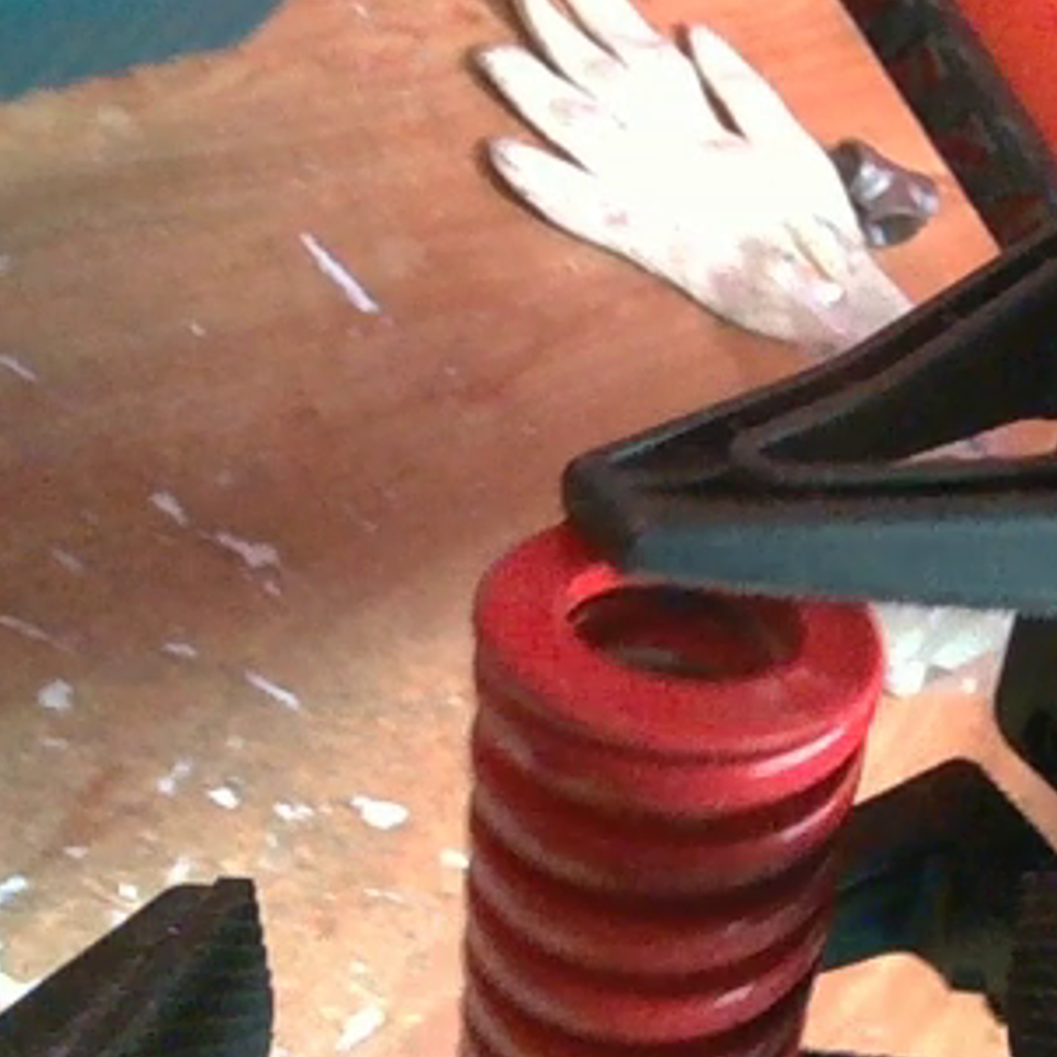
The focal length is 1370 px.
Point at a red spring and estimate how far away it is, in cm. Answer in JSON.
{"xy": [666, 740], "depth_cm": 8.8}
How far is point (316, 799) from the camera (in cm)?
29.5
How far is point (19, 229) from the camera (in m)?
0.31
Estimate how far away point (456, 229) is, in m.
0.41
